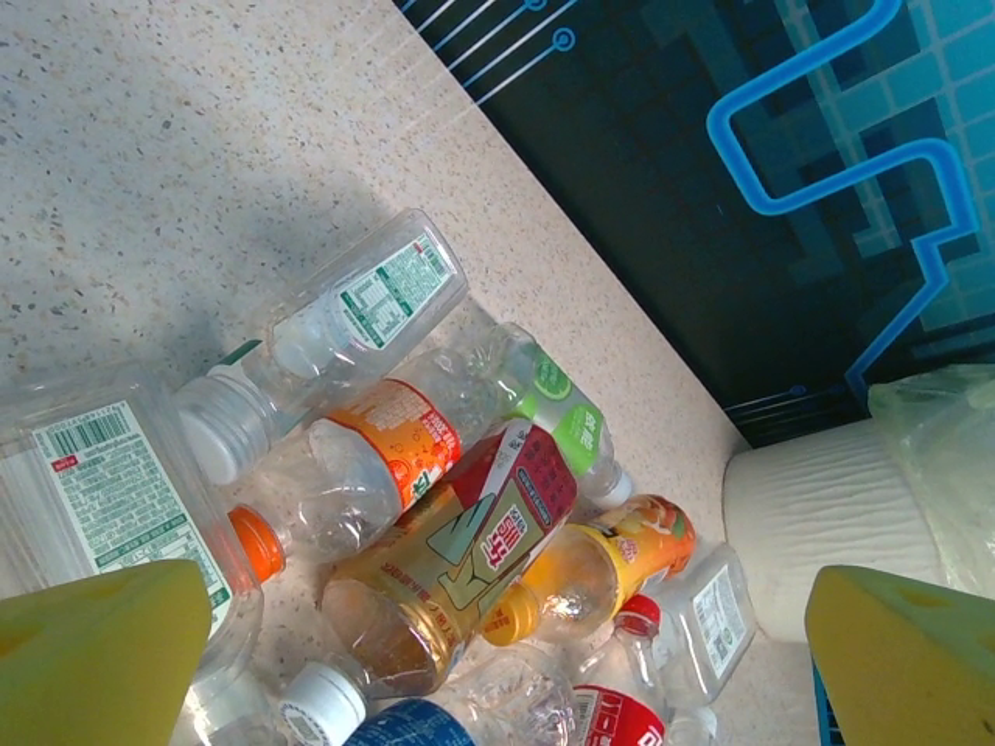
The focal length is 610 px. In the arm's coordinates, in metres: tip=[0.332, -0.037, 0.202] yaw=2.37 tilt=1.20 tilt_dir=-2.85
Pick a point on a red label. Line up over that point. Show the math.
Red label: pixel (613, 718)
Going straight down, the gripper lands at: (70, 637)
Gap right in the image ≈ 0.265 m
Gap up in the image ≈ -0.029 m
Image right, in the arm's axes = (cos(yaw), sin(yaw)) = (cos(2.37), sin(2.37)) = (-0.717, 0.697)
Image up, in the arm's axes = (-sin(yaw), cos(yaw)) = (-0.697, -0.717)
Move = gap right × image right + gap up × image up = 0.265 × (-0.717, 0.697) + (-0.029) × (-0.697, -0.717) = (-0.170, 0.205) m
New position = tip + move = (0.332, -0.037) + (-0.170, 0.205) = (0.162, 0.168) m
Length of the move = √((-0.170)² + 0.205²) = 0.266 m
Lined up before the move (within 0.02 m)? 0.266 ≥ 0.02, so no
